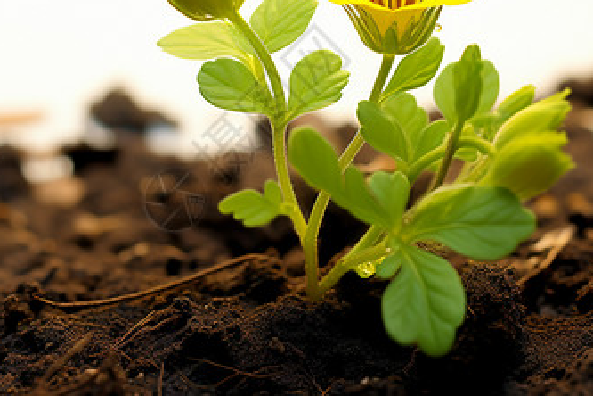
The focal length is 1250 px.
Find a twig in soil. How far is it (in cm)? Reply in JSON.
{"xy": [150, 291], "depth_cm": 26.3}
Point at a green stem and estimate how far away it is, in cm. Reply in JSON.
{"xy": [324, 197], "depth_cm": 24.3}
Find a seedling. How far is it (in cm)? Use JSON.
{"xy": [389, 116], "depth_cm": 22.9}
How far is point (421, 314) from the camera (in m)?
0.213
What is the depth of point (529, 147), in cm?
21.4
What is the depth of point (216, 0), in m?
0.234
